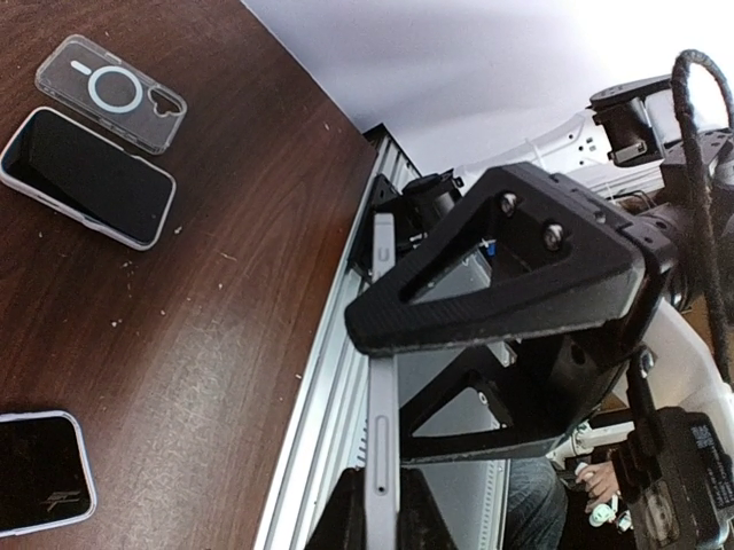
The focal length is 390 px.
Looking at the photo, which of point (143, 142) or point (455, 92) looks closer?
point (143, 142)

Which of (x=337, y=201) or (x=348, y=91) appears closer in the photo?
(x=337, y=201)

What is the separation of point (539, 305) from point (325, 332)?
13.89 inches

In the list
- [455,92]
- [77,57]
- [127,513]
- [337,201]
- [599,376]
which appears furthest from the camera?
[455,92]

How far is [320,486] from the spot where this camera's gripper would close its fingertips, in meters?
0.308

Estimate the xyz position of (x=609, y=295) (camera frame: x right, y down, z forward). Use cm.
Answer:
(6.1, 0.2, 8.9)

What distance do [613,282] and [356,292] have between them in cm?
41.2

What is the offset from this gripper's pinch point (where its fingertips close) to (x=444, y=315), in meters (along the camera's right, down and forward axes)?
(0.015, -0.046, 0.001)

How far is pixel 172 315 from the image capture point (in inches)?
11.34

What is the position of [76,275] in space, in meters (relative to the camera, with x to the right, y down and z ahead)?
(-0.224, -0.008, 0.227)

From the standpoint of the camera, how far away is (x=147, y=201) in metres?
0.280

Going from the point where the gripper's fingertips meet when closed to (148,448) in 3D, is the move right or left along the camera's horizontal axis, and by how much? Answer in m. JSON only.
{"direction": "left", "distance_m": 0.173}

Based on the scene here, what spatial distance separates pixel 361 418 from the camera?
43.3 centimetres

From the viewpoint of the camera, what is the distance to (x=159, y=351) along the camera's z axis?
10.66 inches

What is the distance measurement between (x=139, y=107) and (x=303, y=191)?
0.727 ft

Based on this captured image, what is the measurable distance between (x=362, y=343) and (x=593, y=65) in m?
0.631

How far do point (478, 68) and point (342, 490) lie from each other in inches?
24.52

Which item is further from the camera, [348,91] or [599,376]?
[348,91]

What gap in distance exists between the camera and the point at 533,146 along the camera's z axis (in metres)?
0.412

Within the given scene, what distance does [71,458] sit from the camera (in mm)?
182

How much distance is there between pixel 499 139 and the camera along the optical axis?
63.2 centimetres

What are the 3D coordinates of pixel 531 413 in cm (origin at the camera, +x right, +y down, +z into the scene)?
(6.9, 5.7, 15.8)

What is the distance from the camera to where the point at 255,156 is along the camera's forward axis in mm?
407

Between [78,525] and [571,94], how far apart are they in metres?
0.796

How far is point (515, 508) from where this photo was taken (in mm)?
755

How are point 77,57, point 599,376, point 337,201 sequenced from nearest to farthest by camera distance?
point 599,376 → point 77,57 → point 337,201

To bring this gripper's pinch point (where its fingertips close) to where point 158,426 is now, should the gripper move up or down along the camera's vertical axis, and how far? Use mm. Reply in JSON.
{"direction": "down", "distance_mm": 55}
